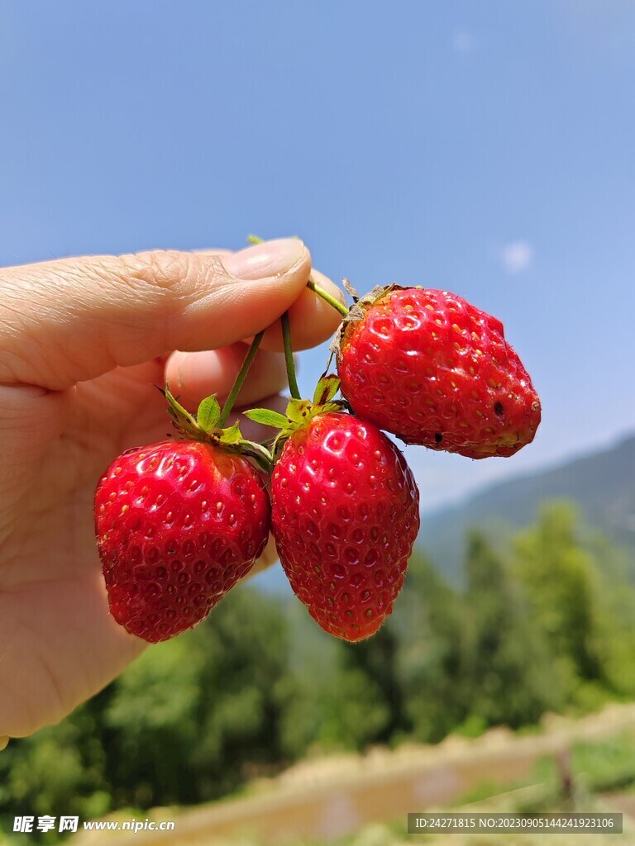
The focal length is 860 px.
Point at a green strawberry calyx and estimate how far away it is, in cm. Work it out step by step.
Pixel: (213, 429)
Edges: (157, 388), (272, 463)
Apparent span = √((272 − 157)² + (463 − 388)²) = 137 px
Real span ≈ 2.5 cm
Distance from the camera = focal length × real span ÷ apparent span = 860 × 2.5 ÷ 137 = 15.7 cm
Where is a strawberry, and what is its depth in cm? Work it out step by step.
Pixel: (342, 517)
Edges: (329, 377), (360, 639)
Apparent span = √((360 − 329)² + (639 − 377)²) = 264 px
Real span ≈ 4.6 cm
Distance from the camera = focal length × real span ÷ apparent span = 860 × 4.6 ÷ 264 = 15.0 cm
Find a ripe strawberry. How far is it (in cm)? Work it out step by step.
Pixel: (178, 530)
Edges: (136, 634), (217, 403)
Apparent span = √((217 − 136)² + (634 − 403)²) = 245 px
Real span ≈ 4.4 cm
Distance from the camera = focal length × real span ÷ apparent span = 860 × 4.4 ÷ 245 = 15.4 cm
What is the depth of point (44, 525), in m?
0.216
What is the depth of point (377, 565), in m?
0.151
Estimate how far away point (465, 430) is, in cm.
14.5
